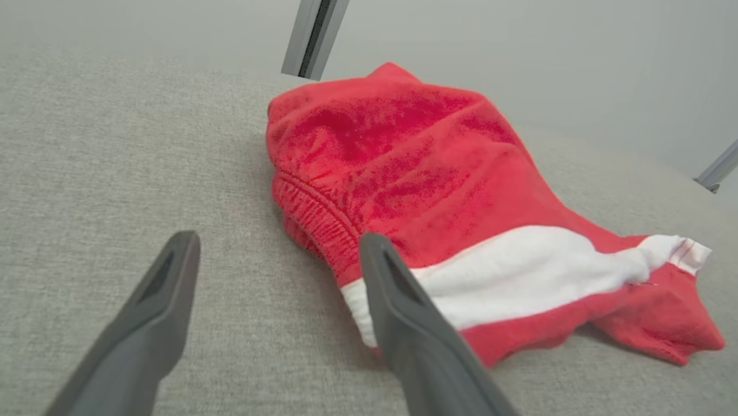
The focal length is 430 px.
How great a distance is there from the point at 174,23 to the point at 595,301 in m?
0.601

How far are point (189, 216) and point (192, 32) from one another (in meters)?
0.505

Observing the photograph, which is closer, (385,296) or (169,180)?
(385,296)

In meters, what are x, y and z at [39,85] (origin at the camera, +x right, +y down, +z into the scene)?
(-0.185, -0.070, 0.214)

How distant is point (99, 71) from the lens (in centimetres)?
24.8

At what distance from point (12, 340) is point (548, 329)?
0.182 m

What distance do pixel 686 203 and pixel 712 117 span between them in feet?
2.277

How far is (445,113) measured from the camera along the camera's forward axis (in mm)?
199

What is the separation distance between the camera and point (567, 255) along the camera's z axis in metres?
0.176

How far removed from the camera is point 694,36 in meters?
0.850

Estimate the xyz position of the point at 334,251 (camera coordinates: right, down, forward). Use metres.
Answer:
(-0.013, 0.017, 0.165)

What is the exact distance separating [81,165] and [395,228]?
143 millimetres

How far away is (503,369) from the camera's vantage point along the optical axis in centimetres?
18.7

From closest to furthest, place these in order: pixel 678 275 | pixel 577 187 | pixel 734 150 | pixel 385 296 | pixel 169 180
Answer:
1. pixel 385 296
2. pixel 169 180
3. pixel 678 275
4. pixel 577 187
5. pixel 734 150

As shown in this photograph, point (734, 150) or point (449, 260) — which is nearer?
point (449, 260)

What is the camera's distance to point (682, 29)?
2.735 feet

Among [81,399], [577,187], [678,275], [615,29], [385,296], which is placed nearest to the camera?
[81,399]

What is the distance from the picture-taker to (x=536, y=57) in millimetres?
792

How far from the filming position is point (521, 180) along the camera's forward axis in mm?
184

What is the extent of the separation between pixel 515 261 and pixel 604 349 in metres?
0.098

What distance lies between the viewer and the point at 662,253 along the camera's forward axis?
29.6 cm

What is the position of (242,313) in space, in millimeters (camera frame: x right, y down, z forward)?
(-47, 40, 154)

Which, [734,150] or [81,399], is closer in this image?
[81,399]
